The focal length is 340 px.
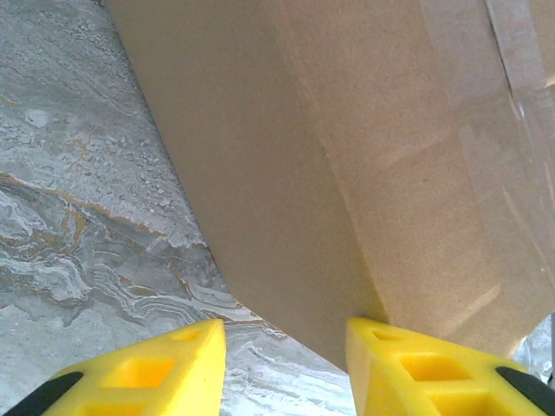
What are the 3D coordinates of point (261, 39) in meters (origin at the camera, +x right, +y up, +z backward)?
(-0.005, 0.040, -0.081)

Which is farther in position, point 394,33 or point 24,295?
point 24,295

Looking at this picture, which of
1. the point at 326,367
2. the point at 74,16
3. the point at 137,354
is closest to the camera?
the point at 137,354

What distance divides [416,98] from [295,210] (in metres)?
0.044

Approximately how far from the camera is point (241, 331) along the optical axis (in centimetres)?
23.0

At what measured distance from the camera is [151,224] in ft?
0.690

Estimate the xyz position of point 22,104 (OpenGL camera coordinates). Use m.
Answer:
(-0.143, 0.058, -0.186)

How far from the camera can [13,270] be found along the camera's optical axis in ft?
0.585

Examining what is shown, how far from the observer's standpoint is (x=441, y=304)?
0.090 m

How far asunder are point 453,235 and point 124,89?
0.203 metres

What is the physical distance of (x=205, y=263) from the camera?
22.3 cm

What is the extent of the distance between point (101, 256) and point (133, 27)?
0.128 meters

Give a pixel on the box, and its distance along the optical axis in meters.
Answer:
[347, 156], 0.079 meters

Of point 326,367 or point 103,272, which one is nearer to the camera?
point 103,272

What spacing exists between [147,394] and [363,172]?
0.205 feet

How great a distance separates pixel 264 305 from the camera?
16.7 cm

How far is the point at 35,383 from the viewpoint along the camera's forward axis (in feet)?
0.586

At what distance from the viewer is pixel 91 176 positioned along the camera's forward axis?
7.79 inches
